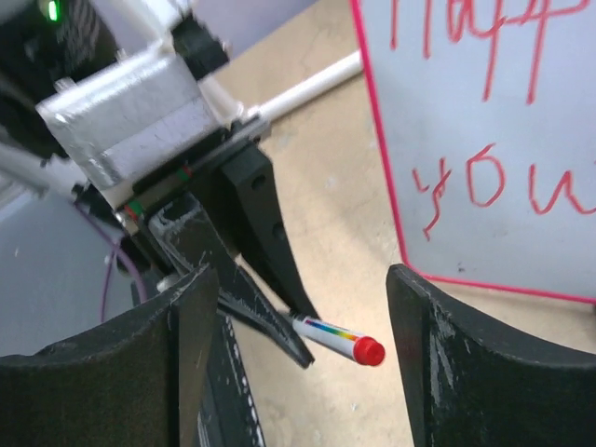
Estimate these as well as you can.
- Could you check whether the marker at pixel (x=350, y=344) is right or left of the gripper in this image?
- right
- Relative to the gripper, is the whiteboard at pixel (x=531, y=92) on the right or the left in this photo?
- right
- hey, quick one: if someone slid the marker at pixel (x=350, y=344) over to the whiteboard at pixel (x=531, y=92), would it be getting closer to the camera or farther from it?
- farther
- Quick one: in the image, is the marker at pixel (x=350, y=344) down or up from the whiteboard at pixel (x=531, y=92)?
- down
